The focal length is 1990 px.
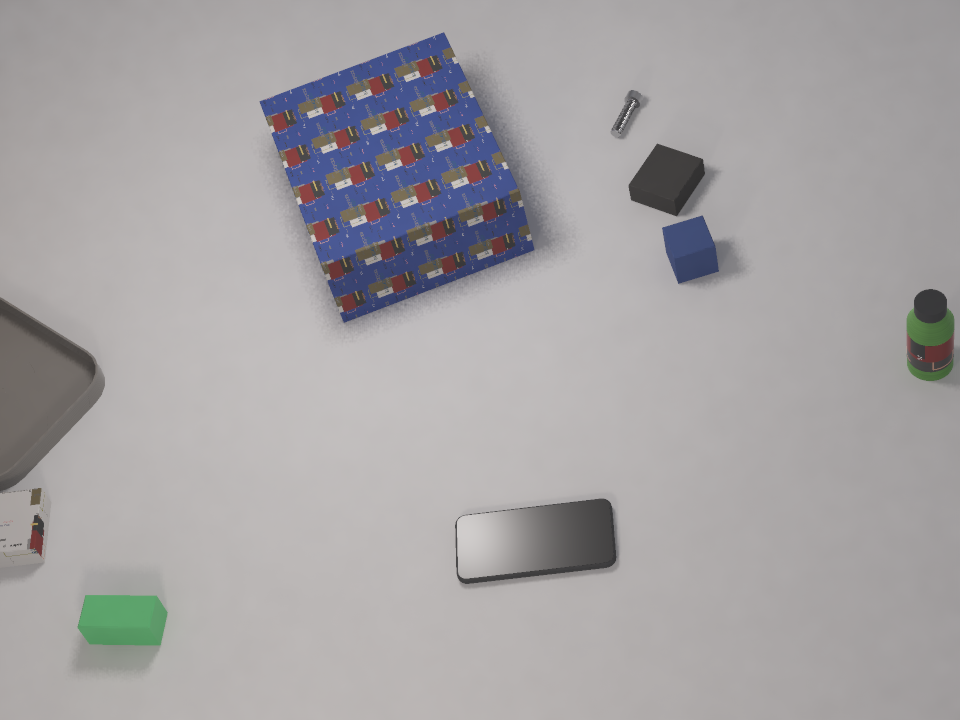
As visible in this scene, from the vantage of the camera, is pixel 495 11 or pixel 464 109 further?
pixel 495 11

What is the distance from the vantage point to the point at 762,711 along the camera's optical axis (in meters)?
1.740

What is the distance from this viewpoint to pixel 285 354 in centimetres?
206.3

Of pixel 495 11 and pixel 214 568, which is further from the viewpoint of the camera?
pixel 495 11

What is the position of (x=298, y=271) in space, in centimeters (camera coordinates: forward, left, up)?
(212.5, 19.4, 9.4)

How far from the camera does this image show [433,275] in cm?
206.1

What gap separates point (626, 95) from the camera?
2165 mm

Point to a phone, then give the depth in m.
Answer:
[535, 541], 1.871 m

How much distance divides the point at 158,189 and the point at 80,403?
30.1 cm

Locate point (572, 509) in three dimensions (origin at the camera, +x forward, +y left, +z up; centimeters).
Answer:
(188.4, -8.7, -14.1)

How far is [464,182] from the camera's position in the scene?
202.4 centimetres

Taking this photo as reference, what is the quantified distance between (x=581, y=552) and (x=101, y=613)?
1.494 feet

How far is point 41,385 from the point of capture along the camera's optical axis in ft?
6.869

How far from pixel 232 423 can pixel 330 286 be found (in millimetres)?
171

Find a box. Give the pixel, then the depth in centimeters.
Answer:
(397, 176), 204.5 centimeters

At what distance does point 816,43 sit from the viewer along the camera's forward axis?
7.153 feet

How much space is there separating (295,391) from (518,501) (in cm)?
27.7

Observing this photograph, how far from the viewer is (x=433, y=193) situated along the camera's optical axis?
202.3cm
